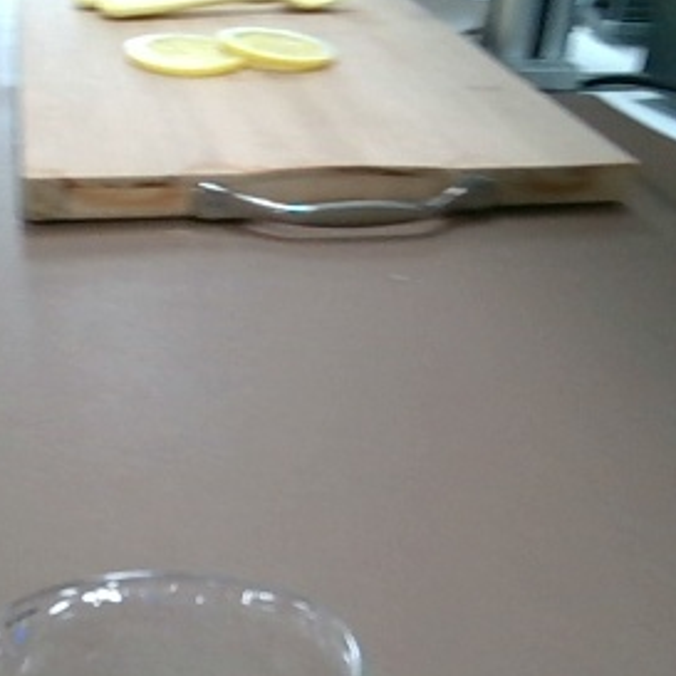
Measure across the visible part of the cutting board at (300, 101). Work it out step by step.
Real span ≈ 23.5 cm
Opposite edges: (21, 101), (550, 101)
Apparent span = 550 − 21 = 529 px
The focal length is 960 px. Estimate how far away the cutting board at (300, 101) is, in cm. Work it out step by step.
Distance = focal length × real span / apparent span = 960 × 23.5 / 529 = 42.6 cm
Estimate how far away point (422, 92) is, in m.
0.436
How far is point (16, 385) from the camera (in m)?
0.262
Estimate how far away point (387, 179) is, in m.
0.362
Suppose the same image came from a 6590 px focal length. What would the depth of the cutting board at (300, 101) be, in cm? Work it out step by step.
Distance = focal length × real span / apparent span = 6590 × 23.5 / 529 = 292.8 cm
